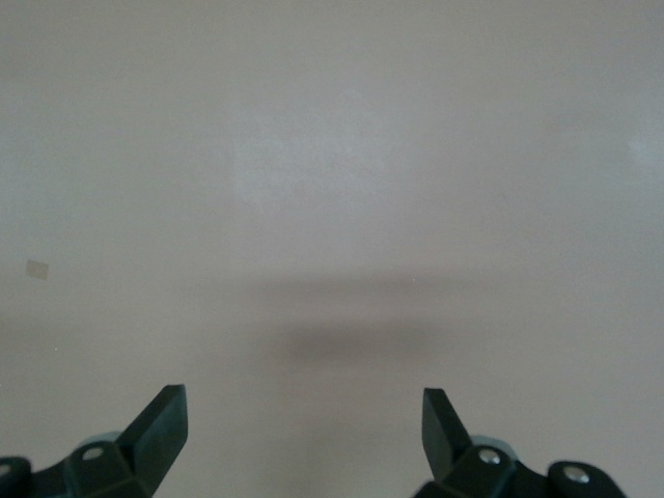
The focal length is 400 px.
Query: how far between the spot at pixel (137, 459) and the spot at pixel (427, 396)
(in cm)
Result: 9.5 cm
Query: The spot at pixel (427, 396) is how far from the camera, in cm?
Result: 14.4 cm
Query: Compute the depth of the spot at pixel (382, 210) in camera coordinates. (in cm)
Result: 55.5 cm
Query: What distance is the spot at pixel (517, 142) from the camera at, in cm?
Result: 54.9 cm
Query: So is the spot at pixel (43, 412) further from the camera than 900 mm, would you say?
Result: No
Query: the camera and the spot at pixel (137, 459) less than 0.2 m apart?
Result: Yes
